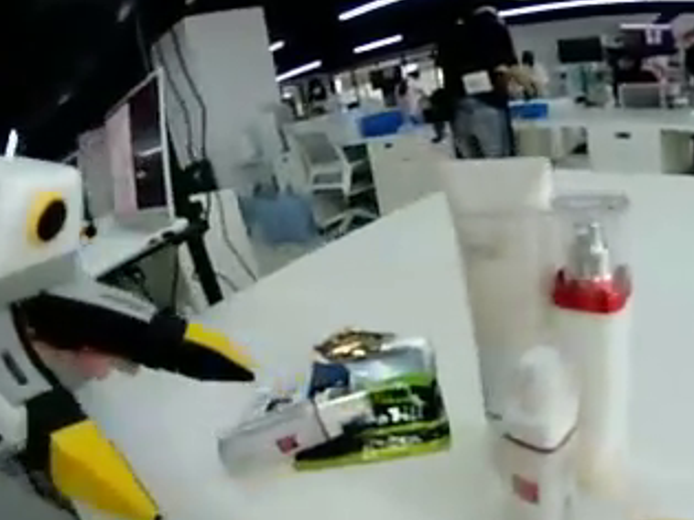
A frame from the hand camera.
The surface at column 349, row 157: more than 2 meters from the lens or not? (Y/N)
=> Y
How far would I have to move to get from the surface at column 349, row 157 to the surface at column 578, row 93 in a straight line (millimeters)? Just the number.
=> 3174
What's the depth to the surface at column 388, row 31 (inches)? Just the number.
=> 205.3
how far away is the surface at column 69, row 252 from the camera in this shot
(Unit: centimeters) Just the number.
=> 21.6
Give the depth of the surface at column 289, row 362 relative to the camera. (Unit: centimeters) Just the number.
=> 46.2
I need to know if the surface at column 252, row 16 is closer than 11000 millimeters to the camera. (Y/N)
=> Y
